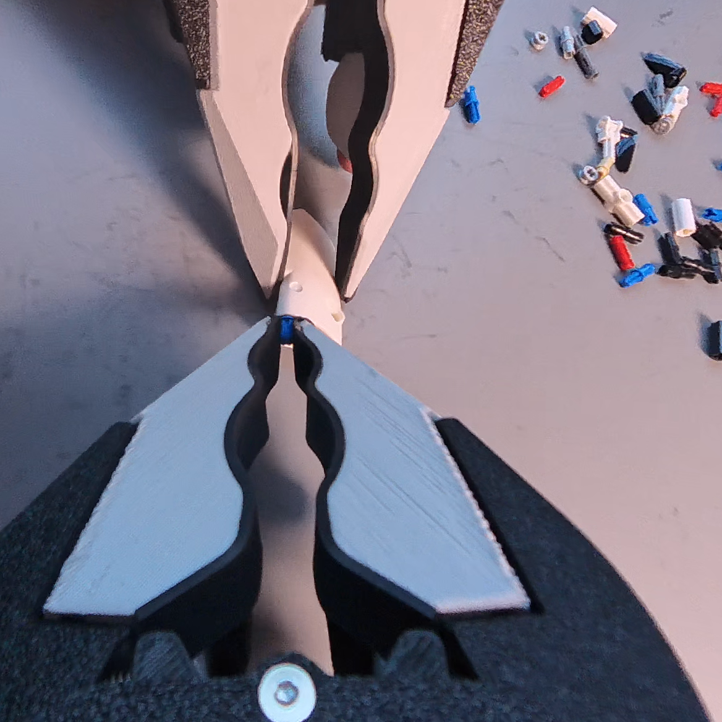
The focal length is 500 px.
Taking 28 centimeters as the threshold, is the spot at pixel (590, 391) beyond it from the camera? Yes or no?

No

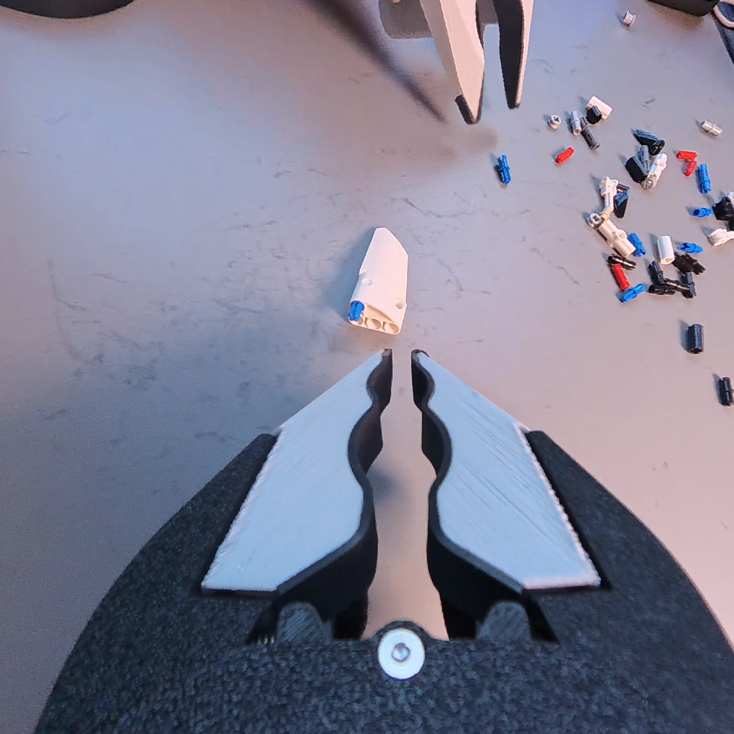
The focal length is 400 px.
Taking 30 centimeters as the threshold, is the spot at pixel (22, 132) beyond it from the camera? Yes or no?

No

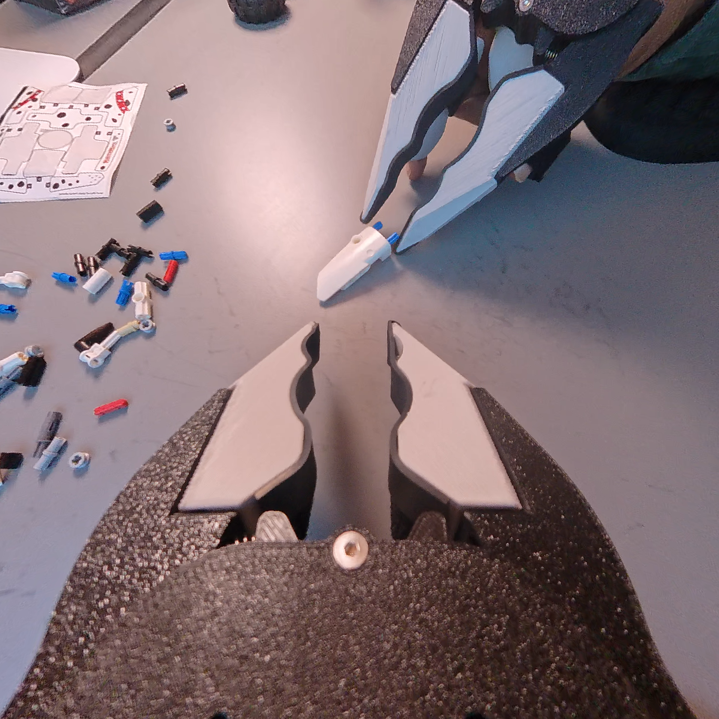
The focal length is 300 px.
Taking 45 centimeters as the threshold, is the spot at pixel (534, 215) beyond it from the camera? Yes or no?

No

